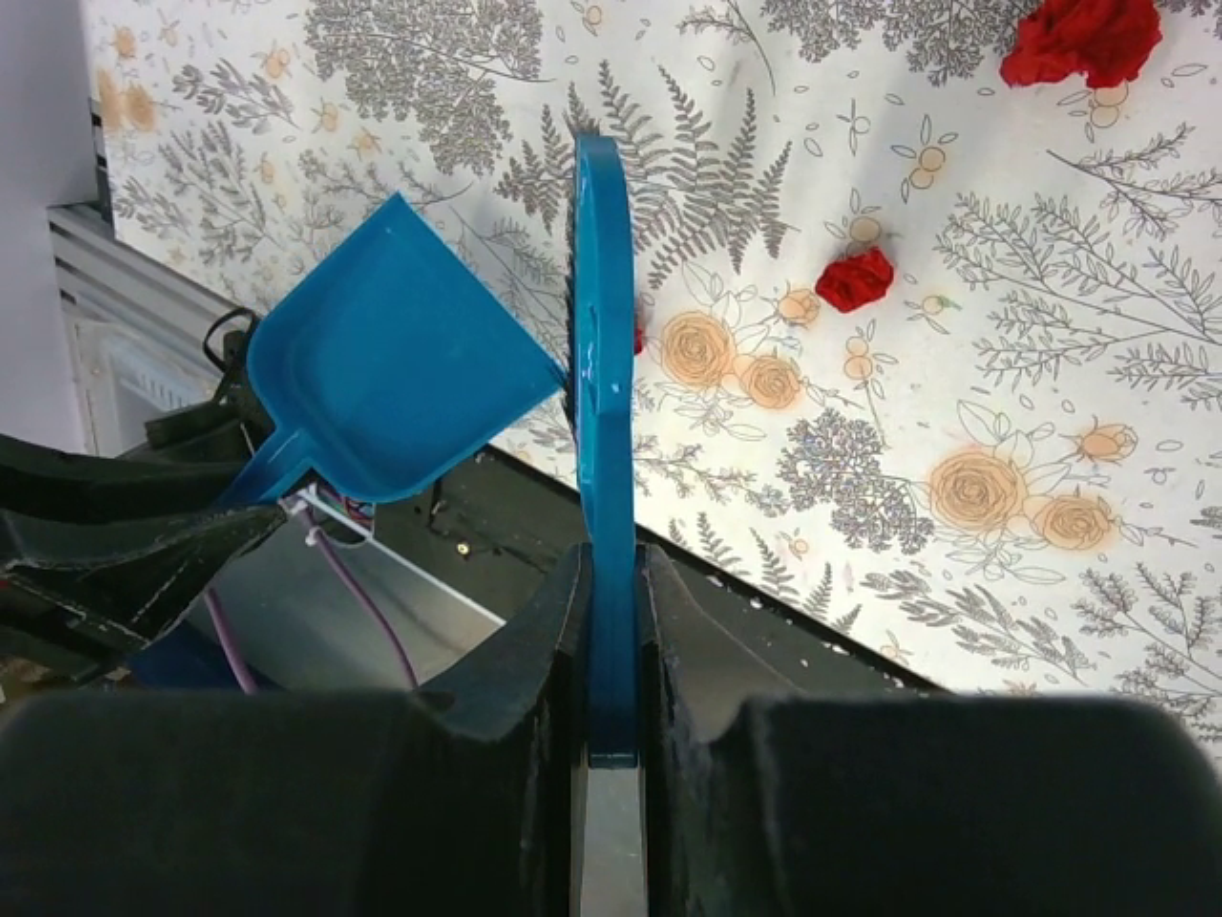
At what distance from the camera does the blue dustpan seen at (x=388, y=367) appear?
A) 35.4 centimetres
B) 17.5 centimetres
A

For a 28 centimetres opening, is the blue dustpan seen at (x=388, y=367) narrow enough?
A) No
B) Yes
B

